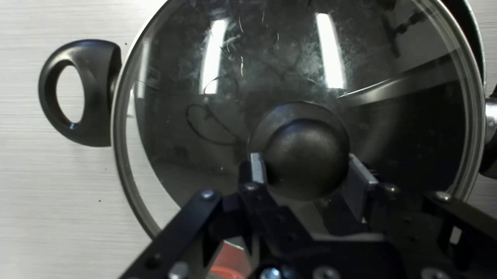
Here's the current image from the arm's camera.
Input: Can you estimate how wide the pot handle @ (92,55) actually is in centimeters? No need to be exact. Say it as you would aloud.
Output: Five centimetres
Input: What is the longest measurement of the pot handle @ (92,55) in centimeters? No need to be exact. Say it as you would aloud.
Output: Eight centimetres
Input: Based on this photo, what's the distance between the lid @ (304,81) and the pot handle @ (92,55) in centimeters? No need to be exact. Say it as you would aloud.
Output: Fifteen centimetres
